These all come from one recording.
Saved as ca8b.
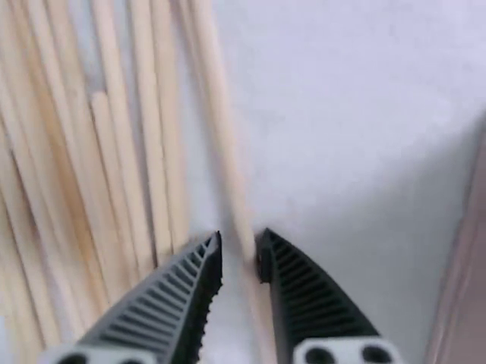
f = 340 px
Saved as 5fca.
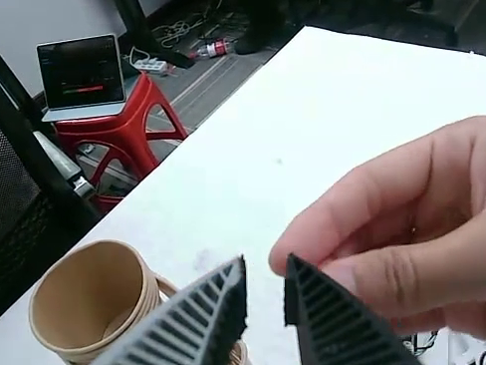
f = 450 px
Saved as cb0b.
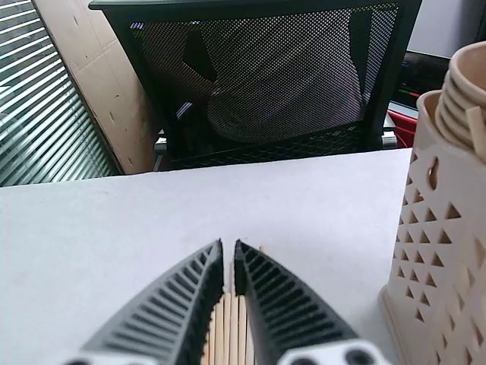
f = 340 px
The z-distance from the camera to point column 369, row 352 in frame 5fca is 8.9 centimeters.
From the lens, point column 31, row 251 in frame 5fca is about 74.3 centimeters away.
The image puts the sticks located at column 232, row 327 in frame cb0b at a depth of 22.5 centimeters.
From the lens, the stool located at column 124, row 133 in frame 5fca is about 122.6 centimeters away.
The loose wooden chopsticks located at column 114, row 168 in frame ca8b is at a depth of 14.1 centimeters.
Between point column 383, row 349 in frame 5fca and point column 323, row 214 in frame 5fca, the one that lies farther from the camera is point column 323, row 214 in frame 5fca.
